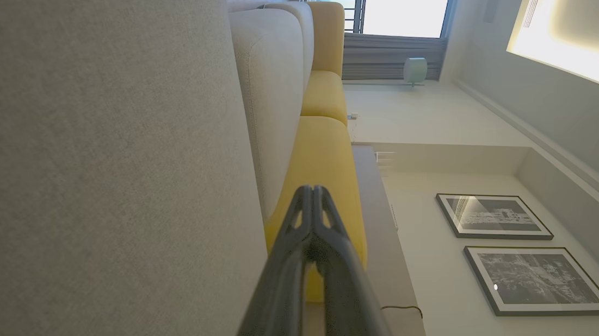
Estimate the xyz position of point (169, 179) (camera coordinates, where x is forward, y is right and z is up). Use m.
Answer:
(0.218, -0.105, -0.009)

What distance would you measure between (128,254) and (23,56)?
4.95 inches

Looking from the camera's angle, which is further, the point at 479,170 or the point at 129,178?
the point at 479,170

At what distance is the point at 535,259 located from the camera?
1.373m

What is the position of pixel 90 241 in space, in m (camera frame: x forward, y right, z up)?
(0.151, -0.118, -0.042)

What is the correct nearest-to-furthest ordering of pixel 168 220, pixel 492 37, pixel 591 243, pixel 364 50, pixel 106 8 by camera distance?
1. pixel 106 8
2. pixel 168 220
3. pixel 591 243
4. pixel 492 37
5. pixel 364 50

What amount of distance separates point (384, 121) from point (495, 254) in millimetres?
1446

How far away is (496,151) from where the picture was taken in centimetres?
202.1

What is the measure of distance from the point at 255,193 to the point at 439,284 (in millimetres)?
1250

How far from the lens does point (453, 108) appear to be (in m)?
2.757

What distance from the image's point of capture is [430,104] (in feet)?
9.357

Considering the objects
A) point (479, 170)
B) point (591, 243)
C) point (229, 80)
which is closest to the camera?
point (229, 80)

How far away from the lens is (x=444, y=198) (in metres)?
1.837

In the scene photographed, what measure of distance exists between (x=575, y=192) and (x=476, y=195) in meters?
0.555

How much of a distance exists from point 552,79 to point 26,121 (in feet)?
10.057

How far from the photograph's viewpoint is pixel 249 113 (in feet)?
2.104

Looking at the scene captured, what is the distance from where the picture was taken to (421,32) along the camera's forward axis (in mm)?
3534

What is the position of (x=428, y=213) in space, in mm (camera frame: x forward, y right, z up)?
(1767, 879, -308)

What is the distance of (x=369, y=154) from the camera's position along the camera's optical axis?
2.023 metres

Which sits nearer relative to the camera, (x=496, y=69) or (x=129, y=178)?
(x=129, y=178)

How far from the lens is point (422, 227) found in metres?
1.653

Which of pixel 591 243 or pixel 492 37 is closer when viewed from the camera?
pixel 591 243

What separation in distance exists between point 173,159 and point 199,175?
0.155ft
